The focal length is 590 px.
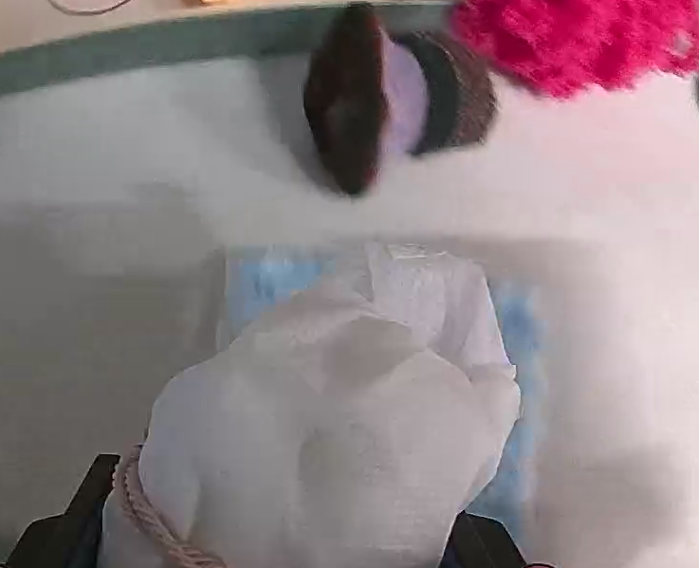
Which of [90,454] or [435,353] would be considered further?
[90,454]

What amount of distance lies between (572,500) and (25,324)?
0.810 feet

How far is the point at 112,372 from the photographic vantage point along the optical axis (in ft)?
0.718

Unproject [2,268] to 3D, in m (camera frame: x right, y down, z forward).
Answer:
(-0.150, -0.008, 0.223)

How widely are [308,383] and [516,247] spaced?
19.5cm

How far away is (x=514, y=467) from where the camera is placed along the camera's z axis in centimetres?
23.0

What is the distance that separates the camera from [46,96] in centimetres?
24.7

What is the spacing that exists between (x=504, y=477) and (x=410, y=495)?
16.5cm

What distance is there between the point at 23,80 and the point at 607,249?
0.951 ft

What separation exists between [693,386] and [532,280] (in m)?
0.104

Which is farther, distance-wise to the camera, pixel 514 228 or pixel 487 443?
pixel 514 228

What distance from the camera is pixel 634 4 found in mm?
227

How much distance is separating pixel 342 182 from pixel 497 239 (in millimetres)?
81

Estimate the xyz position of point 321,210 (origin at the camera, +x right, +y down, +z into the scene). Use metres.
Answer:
(-0.012, -0.031, 0.249)

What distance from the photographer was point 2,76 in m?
0.226

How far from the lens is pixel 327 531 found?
7.9cm

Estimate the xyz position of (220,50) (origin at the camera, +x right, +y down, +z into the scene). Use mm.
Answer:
(-57, -110, 253)

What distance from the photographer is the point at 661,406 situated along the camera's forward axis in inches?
9.78

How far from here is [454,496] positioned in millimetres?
86

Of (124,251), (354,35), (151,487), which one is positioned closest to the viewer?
(151,487)

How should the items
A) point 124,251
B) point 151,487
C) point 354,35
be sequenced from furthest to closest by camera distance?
1. point 124,251
2. point 354,35
3. point 151,487

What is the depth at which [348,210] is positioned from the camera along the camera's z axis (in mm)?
251

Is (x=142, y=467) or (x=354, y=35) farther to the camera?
(x=354, y=35)
